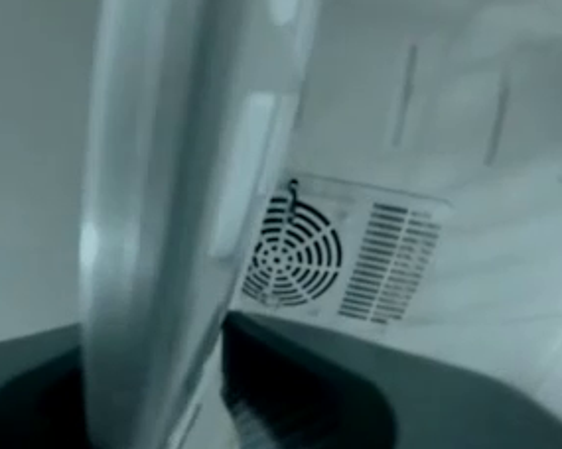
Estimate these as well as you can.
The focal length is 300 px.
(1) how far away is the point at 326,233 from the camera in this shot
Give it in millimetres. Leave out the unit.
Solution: 186
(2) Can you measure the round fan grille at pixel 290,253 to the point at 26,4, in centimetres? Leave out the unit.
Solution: 20.0
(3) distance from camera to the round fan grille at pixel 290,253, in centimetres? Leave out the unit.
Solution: 19.1
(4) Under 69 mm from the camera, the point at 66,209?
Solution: No
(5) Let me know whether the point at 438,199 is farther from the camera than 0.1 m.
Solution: Yes
